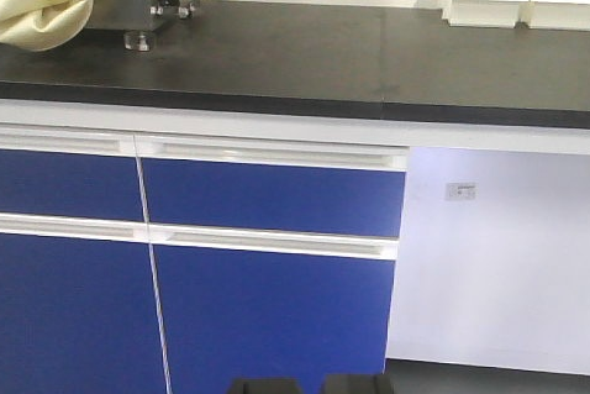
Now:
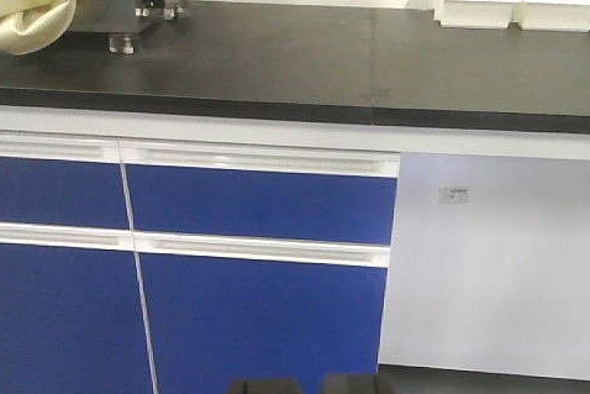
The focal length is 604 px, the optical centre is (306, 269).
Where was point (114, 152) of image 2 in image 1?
[130, 146]
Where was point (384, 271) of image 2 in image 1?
[392, 263]
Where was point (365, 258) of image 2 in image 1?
[374, 251]
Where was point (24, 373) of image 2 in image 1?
[38, 363]
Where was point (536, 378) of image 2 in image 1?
[541, 374]
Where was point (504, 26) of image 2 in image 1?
[511, 25]
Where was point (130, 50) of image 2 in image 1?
[145, 47]
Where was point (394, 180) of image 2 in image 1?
[403, 174]
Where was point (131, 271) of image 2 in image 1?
[145, 262]
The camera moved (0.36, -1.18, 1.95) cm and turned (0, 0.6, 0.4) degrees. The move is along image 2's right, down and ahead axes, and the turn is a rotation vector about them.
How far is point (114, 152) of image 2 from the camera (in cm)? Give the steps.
Same point in image 1: (130, 146)
Lens distortion: small
Corrected for the turn = (130, 146) rotated by (0, -0.6, -0.4) degrees = (122, 147)
Parallax in x = 122 − 114 = 8 px, too small to triangulate
Depth ≈ 85.1 cm
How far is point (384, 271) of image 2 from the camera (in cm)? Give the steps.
Same point in image 1: (392, 263)
Lens distortion: small
Corrected for the turn = (392, 263) rotated by (0, -0.6, -0.4) degrees = (386, 262)
Parallax in y = 262 − 271 = -9 px, too small to triangulate
Depth ≈ 90.9 cm
